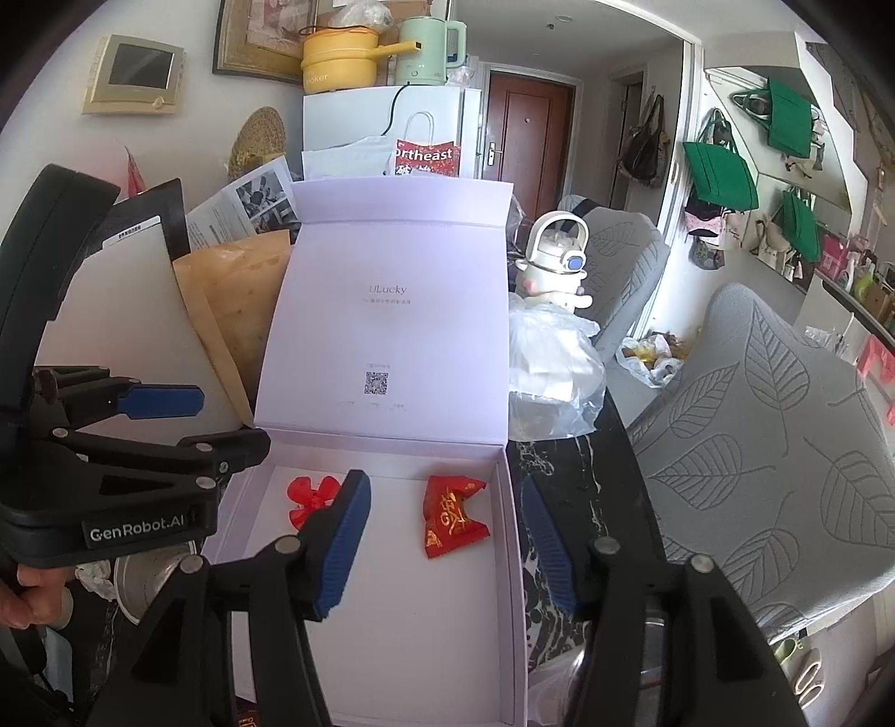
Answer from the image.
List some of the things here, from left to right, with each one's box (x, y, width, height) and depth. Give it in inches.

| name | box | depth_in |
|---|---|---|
| white gift box | [203, 176, 323, 551] | 11.4 |
| red plastic flower | [287, 476, 53, 54] | 9.8 |
| white plastic bag | [302, 136, 92, 45] | 21.3 |
| white refrigerator | [303, 86, 179, 92] | 28.1 |
| red candy packet | [423, 476, 67, 83] | 10.0 |
| white plastic bag | [509, 293, 97, 149] | 11.5 |
| white toy figurine | [515, 211, 78, 102] | 17.2 |
| gray chair | [559, 195, 111, 169] | 19.5 |
| white plastic bag | [616, 334, 67, 55] | 64.8 |
| black handbag | [621, 95, 44, 89] | 57.6 |

